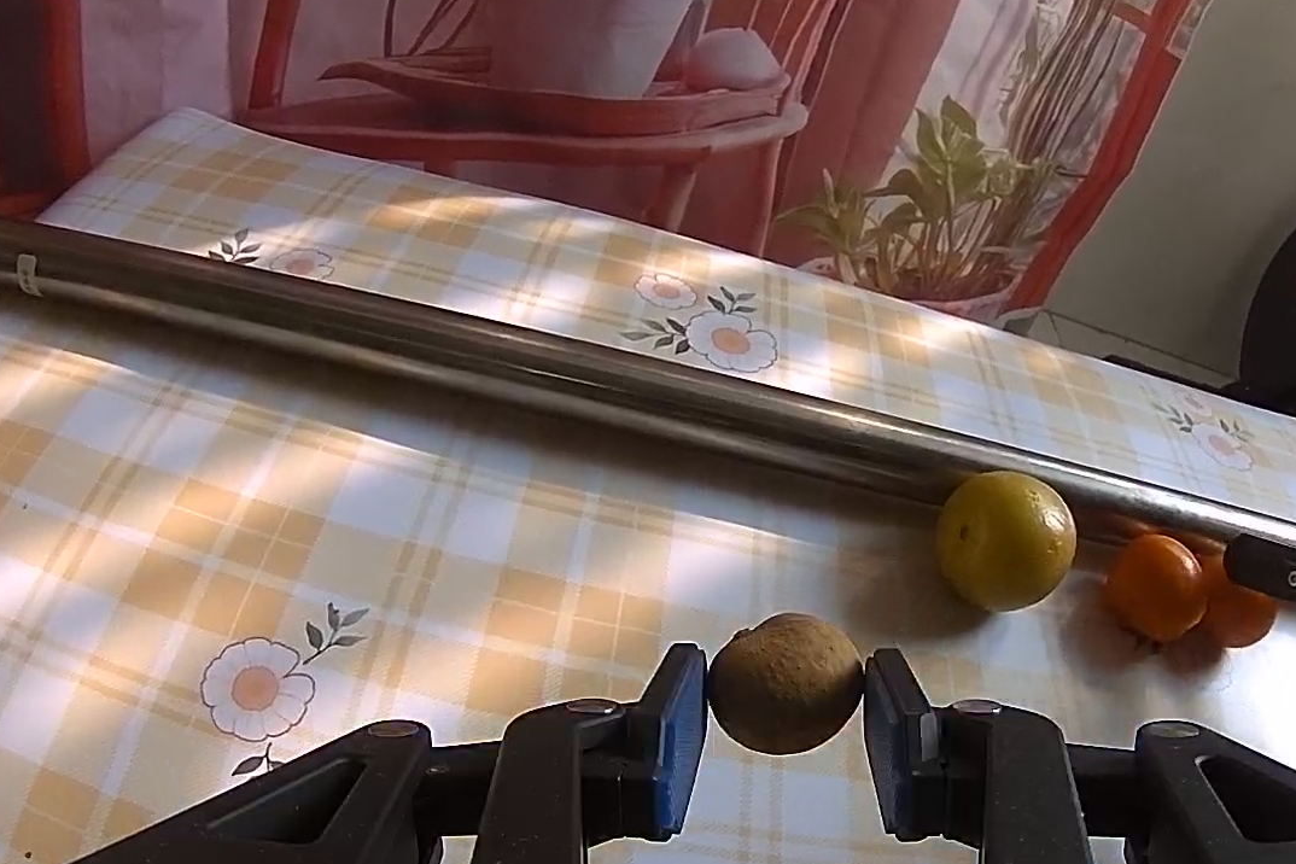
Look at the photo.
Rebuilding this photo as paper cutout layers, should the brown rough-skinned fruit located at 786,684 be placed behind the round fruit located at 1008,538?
no

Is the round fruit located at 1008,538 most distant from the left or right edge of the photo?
left

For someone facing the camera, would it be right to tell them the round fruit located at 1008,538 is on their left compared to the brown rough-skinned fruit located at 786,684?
yes

